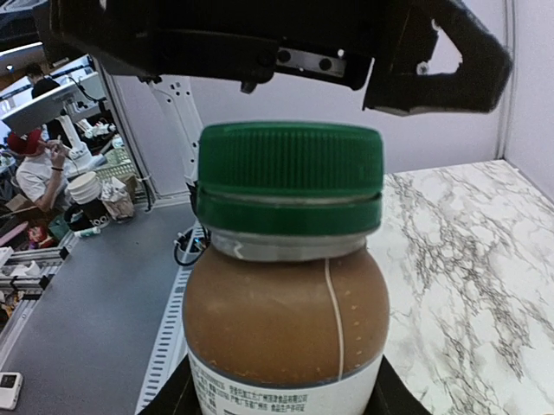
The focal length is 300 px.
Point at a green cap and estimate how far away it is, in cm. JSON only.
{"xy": [293, 179], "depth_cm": 4.9}
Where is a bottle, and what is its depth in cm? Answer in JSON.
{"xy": [286, 306], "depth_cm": 5.2}
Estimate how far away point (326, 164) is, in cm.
4.9
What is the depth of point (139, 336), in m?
0.43
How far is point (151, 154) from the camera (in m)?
0.74
